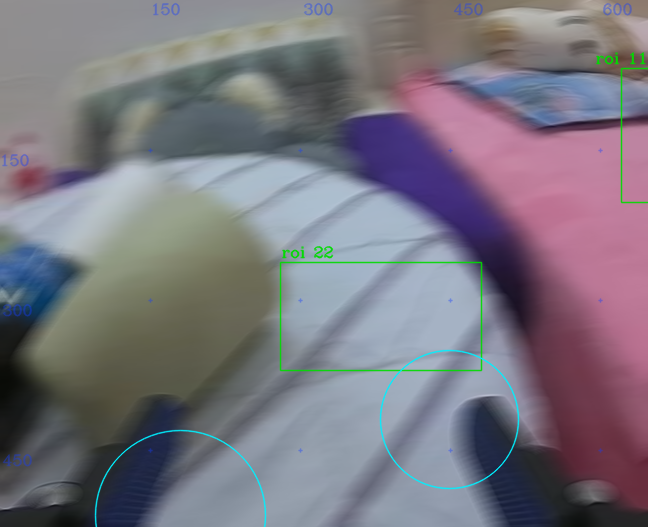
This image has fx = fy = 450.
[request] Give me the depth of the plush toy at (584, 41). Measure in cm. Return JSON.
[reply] {"value_cm": 88.5}
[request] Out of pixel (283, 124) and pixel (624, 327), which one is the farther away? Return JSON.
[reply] {"value": "pixel (283, 124)"}
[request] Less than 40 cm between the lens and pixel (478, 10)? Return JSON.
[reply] {"value": false}
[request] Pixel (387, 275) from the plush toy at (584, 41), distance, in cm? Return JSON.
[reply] {"value_cm": 104.5}
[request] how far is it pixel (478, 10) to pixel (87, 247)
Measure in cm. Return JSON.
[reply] {"value_cm": 119.0}
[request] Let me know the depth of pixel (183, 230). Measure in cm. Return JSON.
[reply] {"value_cm": 18.0}
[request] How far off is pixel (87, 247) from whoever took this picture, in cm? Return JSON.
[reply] {"value_cm": 22.7}
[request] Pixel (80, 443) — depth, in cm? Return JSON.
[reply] {"value_cm": 17.4}
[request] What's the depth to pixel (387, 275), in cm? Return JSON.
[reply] {"value_cm": 24.8}
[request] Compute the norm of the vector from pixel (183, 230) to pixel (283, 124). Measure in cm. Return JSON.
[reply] {"value_cm": 78.1}
